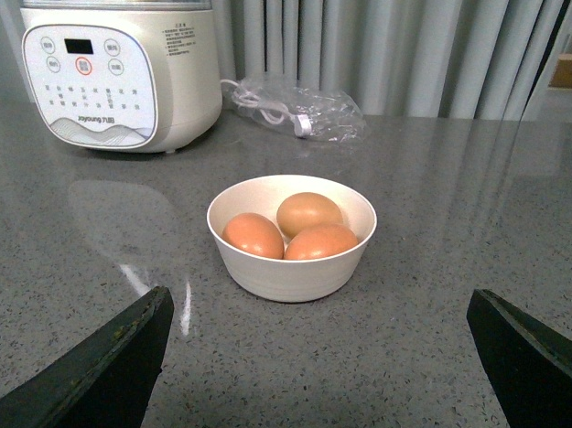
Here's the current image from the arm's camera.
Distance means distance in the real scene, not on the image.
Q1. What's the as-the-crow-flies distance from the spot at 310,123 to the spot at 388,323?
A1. ~35.7 centimetres

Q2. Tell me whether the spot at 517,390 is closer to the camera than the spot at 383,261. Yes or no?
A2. Yes.

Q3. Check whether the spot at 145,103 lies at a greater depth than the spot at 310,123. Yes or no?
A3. No.

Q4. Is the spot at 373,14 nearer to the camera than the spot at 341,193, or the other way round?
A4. The nearer one is the spot at 341,193.

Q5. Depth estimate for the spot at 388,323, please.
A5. Looks like 23.1 centimetres.

